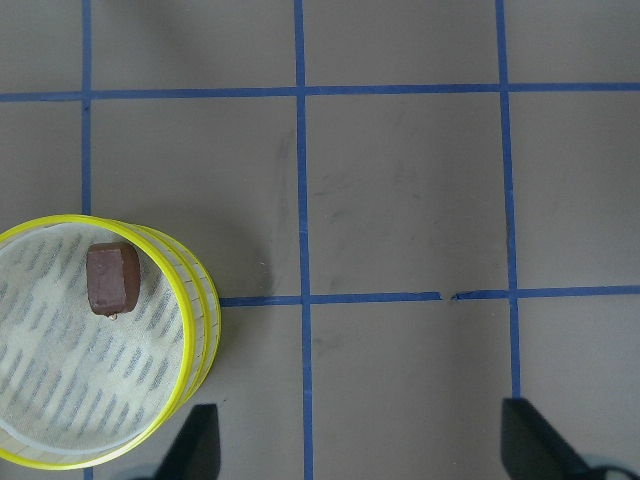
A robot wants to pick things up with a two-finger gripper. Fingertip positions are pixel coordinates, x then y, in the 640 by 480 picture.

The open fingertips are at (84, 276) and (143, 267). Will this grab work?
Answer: Yes

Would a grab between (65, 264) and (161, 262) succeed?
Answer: No

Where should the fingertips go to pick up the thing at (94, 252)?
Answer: [[83, 283], [146, 272]]

